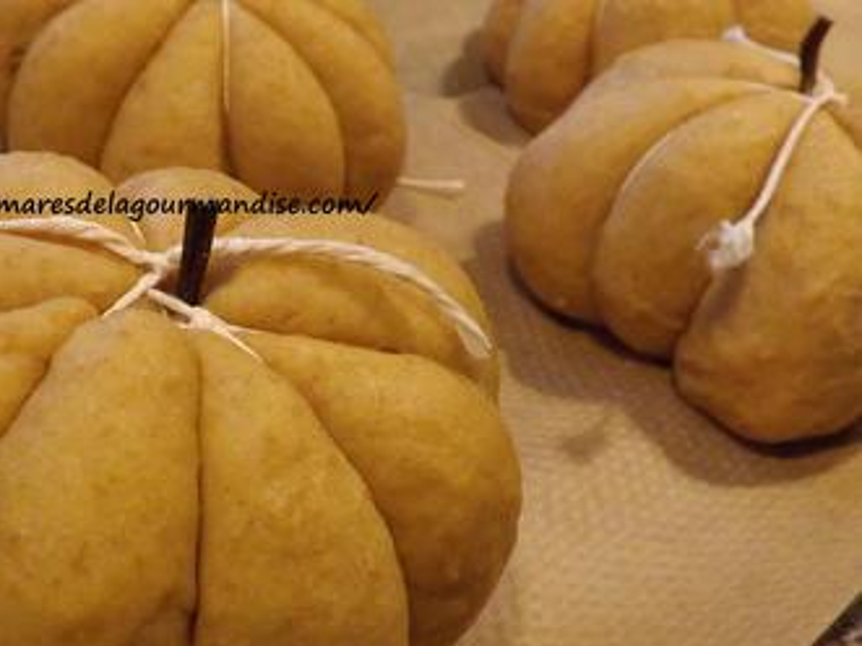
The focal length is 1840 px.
i need the depth for the brown stem at [196, 251]
Report lengths in mm. About 249 millimeters.
I need the width of the brown stem at [196, 251]. Report lengths in mm. About 4 millimeters.
Depth of the kitchen twine at [217, 253] from the viewer in mm? About 260 millimeters.
